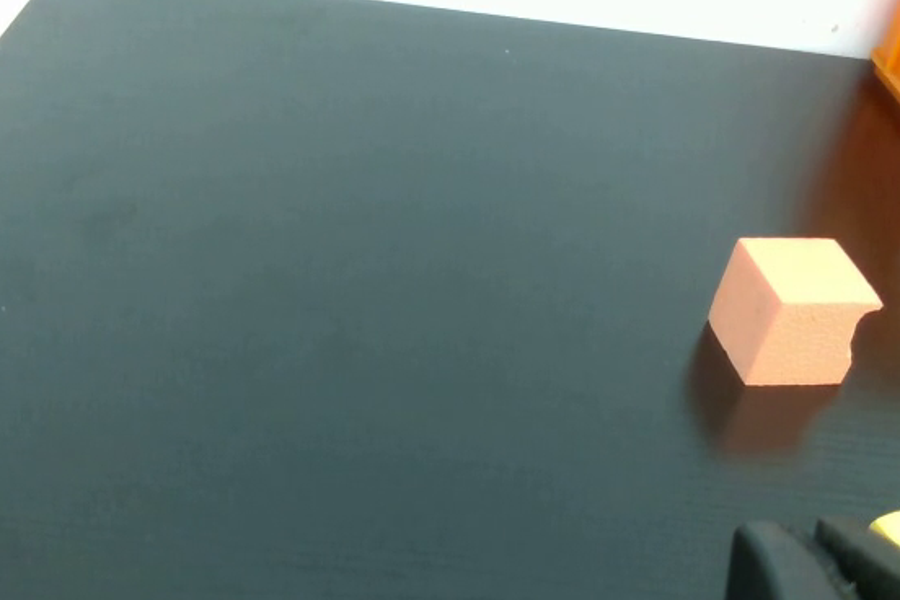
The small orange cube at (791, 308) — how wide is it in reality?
5.5 cm

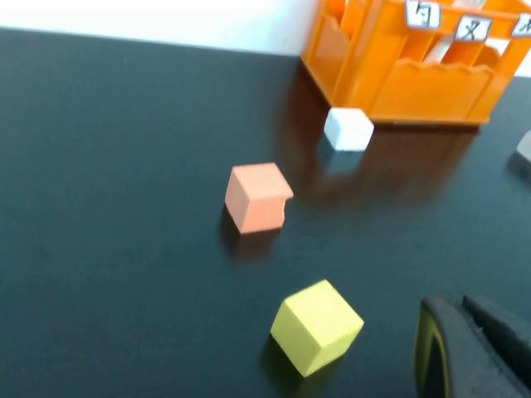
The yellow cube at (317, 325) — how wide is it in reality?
5.0 cm

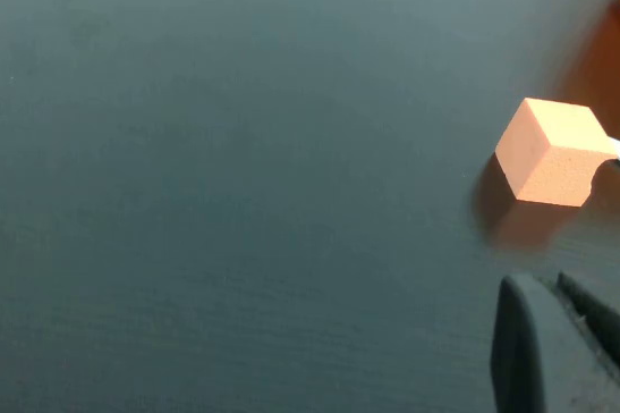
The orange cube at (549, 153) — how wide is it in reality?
5.5 cm

